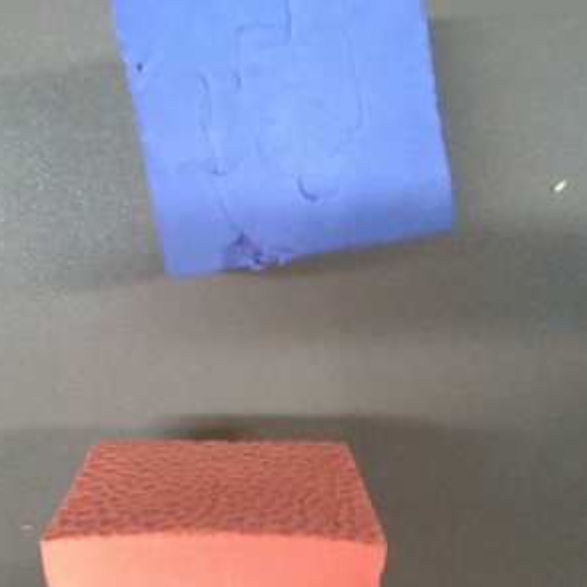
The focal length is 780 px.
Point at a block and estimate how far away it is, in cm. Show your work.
Position in the image: (280, 70)
Edge pixels: (141, 136), (434, 78)
Apparent size = sqrt((434 - 141)^2 + (136 - 78)^2) = 299 px
True size ≈ 5.9 cm
Distance from the camera = focal length * true size / apparent size = 780 * 5.9 / 299 = 15.4 cm
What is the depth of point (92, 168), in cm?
21.1
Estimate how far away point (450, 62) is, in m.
0.208
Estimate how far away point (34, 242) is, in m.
0.215
